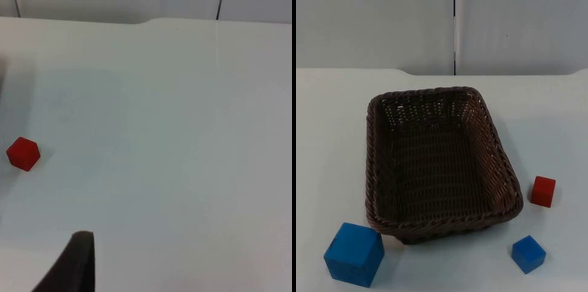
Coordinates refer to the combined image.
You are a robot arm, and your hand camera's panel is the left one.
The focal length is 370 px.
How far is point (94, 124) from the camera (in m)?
0.548
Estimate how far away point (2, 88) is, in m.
0.606
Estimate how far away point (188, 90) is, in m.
0.590
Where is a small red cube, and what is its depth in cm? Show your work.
Position in the image: (24, 154)
Edges: (14, 165), (33, 141)
Span in the image = sqrt((33 - 14)^2 + (165 - 141)^2) = 31 px
Actual span ≈ 4.2 cm
Depth = focal length * actual span / span in the image = 370 * 4.2 / 31 = 50.1 cm
